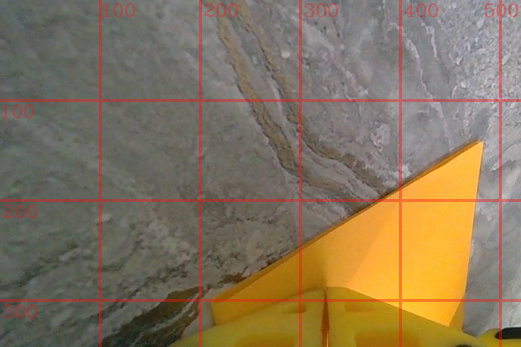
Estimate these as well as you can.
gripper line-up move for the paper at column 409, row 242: right: 2.6 cm, then up: 0.2 cm
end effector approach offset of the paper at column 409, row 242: 2.3 cm
